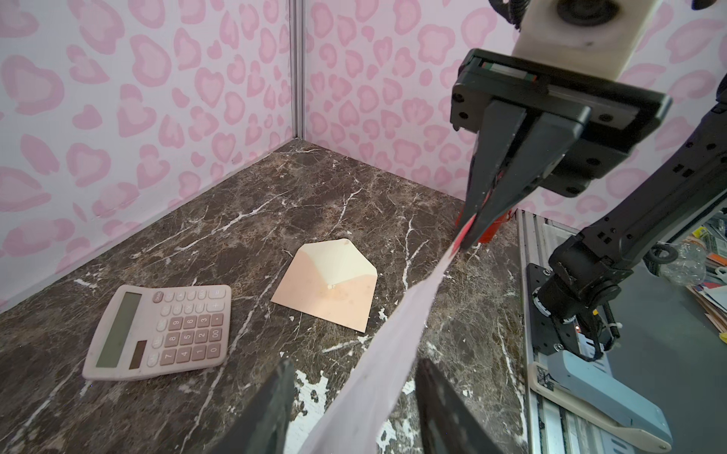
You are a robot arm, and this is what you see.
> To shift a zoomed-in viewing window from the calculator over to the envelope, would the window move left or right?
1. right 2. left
1
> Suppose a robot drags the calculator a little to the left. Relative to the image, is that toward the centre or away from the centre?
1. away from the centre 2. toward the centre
1
